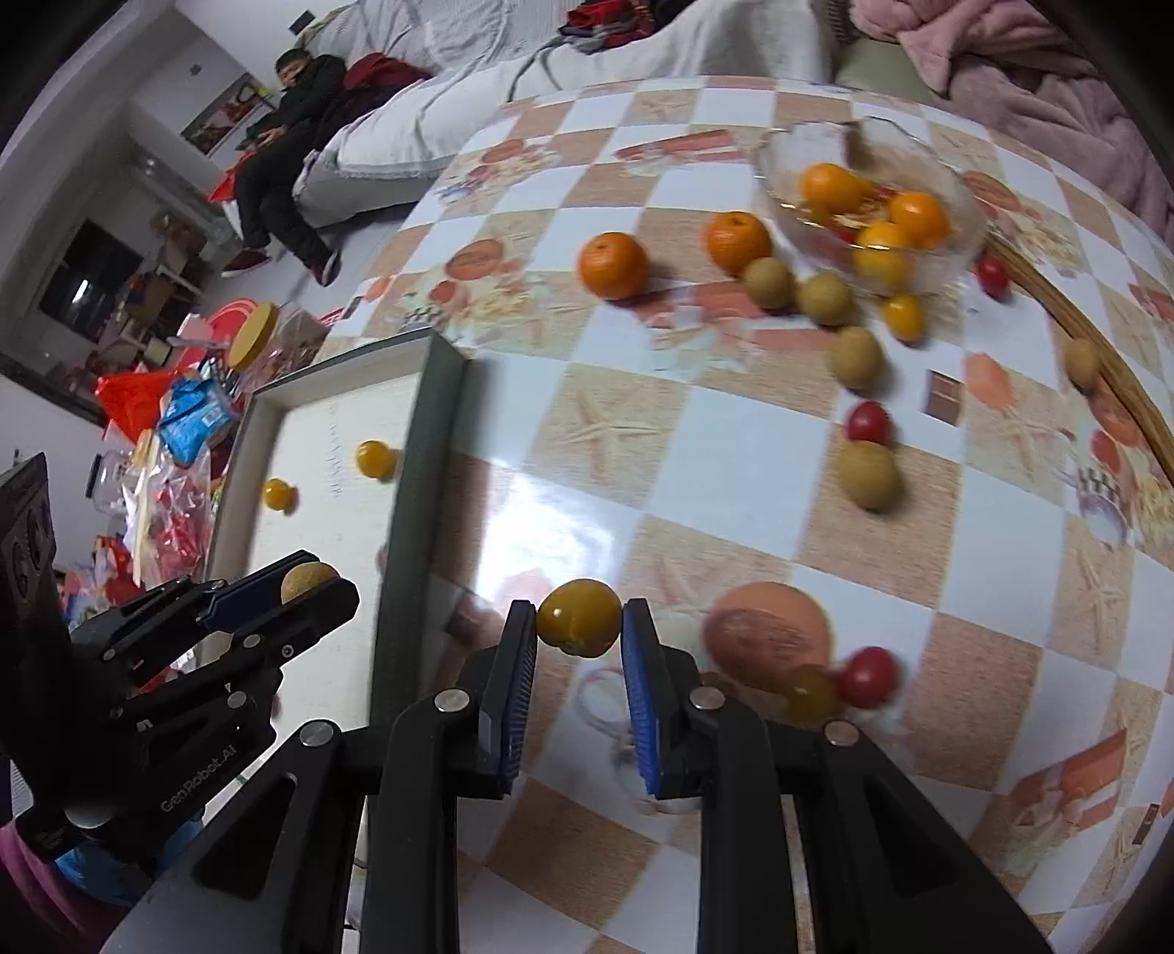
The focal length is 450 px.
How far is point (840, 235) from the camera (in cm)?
16.5
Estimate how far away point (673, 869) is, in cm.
13.6
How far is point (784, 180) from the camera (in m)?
0.184
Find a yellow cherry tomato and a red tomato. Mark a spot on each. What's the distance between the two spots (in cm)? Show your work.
Yellow cherry tomato: at (580, 617), depth ≈ 11.0 cm
Red tomato: at (866, 680), depth ≈ 12.1 cm
Gap across the image ≈ 10.2 cm
Depth gap = 12.1 - 11.0 = 1.1 cm
Total distance = √(gap across the image² + depth gap²) = √(10.2² + 1.1²) = 10.3 cm
